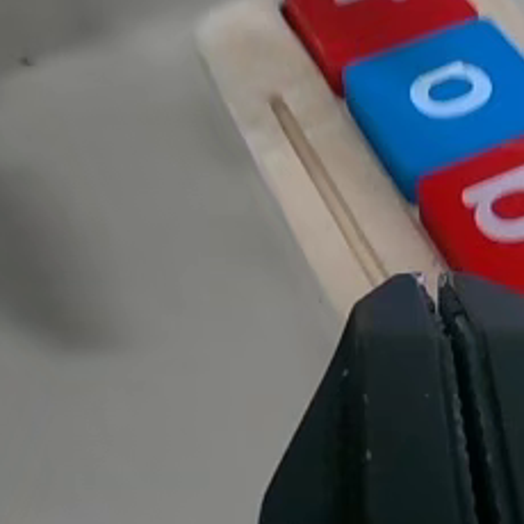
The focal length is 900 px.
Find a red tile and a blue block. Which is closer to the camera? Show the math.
Red tile: at (358, 7), depth ≈ 17.9 cm
Blue block: at (449, 96), depth ≈ 15.8 cm
Comparison: 15.8 < 17.9
Answer: blue block
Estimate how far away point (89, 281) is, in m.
0.15
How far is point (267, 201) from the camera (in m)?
0.16
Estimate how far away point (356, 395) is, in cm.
7.3
